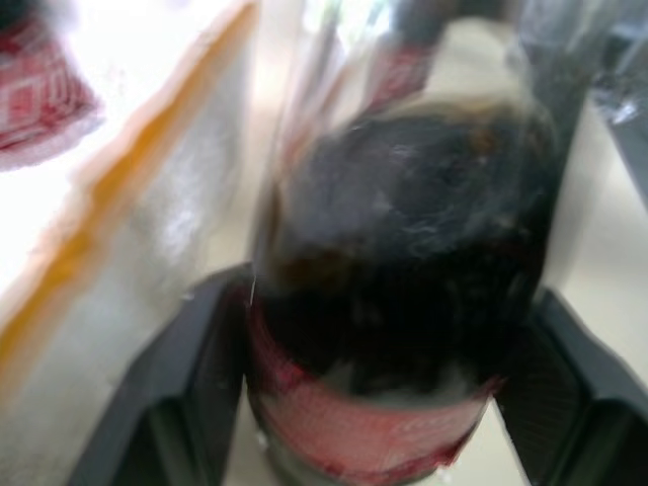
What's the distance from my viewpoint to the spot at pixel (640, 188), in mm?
Around 272 mm.

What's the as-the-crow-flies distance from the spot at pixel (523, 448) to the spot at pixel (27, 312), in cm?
It comes to 9.4 cm.

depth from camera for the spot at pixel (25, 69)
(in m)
Around 0.097 m.

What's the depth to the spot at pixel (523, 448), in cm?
7.3 cm.

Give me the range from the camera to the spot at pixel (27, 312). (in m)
I'd estimate 0.071 m.

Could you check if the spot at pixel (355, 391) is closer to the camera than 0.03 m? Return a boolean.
false

